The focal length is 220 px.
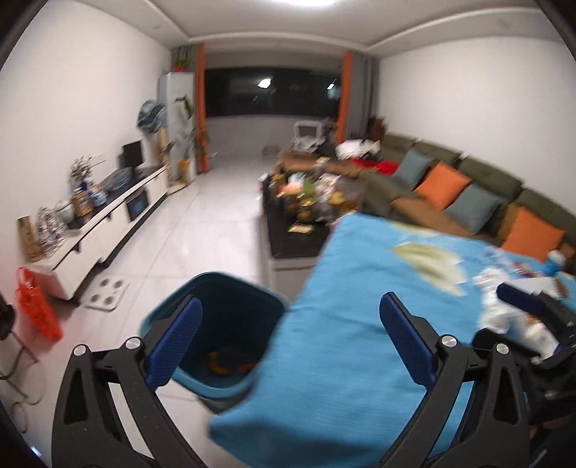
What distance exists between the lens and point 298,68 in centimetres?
377.5

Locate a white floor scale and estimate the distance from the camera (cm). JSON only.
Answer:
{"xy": [107, 293], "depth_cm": 104.8}

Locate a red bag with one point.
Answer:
[36,306]

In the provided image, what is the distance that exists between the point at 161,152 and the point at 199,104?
1054 mm

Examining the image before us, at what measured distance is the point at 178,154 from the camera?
2924mm

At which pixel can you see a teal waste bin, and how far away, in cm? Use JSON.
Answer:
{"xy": [215, 324], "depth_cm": 39.9}

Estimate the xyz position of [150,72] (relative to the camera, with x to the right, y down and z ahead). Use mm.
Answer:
(-2002, -2318, 2043)

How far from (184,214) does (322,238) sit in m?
1.726

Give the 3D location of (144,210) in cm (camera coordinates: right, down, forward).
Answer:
(-152.4, -24.9, 194.5)

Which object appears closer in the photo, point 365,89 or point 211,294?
point 211,294

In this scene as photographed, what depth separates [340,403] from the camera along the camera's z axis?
0.477 ft

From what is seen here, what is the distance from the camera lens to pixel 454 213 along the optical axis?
4.596 ft

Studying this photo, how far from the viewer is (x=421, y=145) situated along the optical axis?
2137 mm

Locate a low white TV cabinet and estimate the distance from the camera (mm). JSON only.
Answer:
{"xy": [107, 223], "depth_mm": 1310}

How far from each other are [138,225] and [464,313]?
2440 mm

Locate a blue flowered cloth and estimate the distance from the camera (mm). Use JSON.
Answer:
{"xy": [360, 306], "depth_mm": 251}

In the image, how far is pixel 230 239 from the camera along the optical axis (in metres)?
1.774

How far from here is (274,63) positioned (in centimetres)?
359.9

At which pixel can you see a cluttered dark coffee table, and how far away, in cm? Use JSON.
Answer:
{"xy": [288, 245], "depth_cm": 95.8}

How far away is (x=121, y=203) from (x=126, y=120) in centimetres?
124.8

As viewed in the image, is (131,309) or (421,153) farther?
(421,153)

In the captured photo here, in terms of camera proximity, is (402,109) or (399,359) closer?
(399,359)

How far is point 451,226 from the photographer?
4.217 ft
